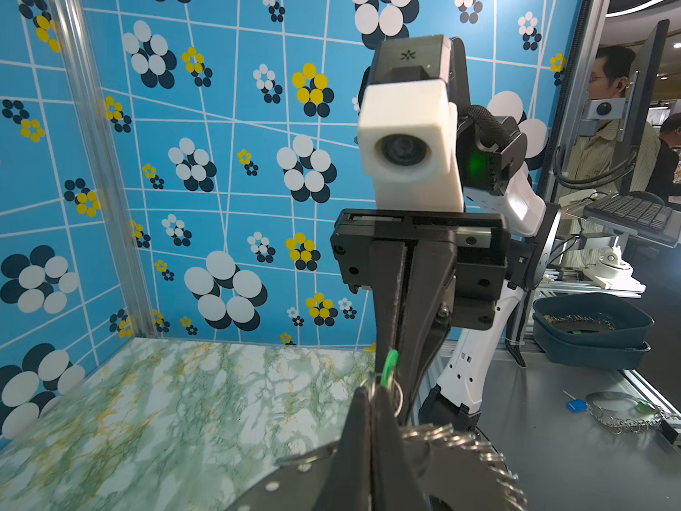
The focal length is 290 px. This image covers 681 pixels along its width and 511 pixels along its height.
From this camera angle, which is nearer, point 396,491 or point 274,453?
point 396,491

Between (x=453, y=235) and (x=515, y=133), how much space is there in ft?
0.525

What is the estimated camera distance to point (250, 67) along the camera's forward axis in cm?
60.1

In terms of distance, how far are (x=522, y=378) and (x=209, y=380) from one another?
2.428 ft

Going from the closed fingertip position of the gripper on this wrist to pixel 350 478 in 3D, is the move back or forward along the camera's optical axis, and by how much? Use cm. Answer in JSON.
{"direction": "back", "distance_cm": 3.4}

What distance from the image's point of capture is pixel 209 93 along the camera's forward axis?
24.77 inches

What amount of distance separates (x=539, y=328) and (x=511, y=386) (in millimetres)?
186

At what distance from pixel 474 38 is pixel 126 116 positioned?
0.767 metres

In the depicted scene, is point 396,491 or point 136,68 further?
point 136,68

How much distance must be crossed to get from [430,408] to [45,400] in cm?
74.7

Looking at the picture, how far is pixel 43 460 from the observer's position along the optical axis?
540 millimetres

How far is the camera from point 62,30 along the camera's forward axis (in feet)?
1.879

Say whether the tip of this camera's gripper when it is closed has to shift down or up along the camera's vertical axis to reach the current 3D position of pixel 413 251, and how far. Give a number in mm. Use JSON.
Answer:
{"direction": "up", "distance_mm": 48}

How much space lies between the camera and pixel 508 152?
22.7 centimetres

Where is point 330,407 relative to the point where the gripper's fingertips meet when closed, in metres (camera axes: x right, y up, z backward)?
(-0.026, -0.253, -0.527)

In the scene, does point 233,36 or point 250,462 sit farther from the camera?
point 233,36

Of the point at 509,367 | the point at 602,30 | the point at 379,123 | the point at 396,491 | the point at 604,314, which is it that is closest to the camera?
the point at 396,491

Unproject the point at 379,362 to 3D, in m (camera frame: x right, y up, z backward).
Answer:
(0.018, -0.043, -0.125)

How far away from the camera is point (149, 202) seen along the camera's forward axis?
0.739 m

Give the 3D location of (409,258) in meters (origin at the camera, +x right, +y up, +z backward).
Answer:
(0.038, -0.001, -0.151)

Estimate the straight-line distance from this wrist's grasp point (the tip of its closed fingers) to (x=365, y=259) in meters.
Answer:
0.085

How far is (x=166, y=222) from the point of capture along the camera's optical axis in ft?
2.474

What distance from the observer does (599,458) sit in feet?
1.680

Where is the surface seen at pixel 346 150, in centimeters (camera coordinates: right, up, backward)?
(1.8, 22.9, -65.2)

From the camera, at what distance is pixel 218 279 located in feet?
2.637

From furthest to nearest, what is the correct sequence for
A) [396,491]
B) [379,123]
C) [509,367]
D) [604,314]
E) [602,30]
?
[604,314], [509,367], [602,30], [379,123], [396,491]

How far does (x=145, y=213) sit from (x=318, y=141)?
46.9 centimetres
